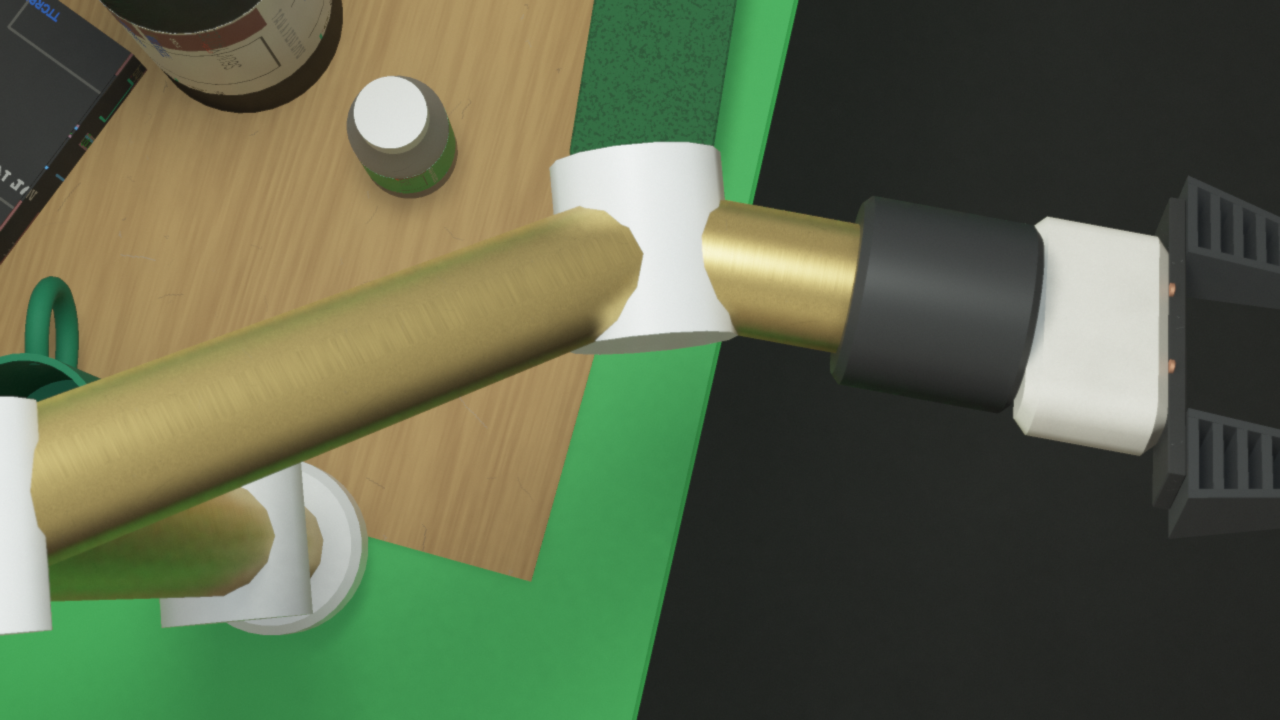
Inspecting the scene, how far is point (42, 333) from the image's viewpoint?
39.90 inches

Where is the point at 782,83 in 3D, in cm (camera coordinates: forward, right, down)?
(189.6, 11.0, -21.3)

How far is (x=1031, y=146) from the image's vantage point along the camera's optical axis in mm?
1891

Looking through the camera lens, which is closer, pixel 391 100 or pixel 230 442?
pixel 230 442

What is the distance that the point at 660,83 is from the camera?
3.497 feet

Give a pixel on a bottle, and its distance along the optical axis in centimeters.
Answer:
(402, 136), 101.2 centimeters

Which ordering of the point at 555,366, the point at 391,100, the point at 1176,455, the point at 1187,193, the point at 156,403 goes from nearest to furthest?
the point at 156,403, the point at 1176,455, the point at 1187,193, the point at 391,100, the point at 555,366

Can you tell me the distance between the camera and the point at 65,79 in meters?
1.072

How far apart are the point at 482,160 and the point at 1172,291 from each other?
37.3 centimetres

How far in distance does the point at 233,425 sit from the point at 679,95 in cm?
40.7

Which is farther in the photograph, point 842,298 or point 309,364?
point 842,298

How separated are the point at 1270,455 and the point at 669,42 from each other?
1.222ft

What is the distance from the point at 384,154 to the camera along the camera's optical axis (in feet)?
3.367

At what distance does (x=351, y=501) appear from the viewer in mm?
1062

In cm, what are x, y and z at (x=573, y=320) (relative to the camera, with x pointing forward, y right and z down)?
(78.7, -2.1, -1.3)

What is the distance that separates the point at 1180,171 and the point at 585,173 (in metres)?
1.164

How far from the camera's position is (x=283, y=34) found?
100.7 cm

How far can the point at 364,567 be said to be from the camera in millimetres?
1074
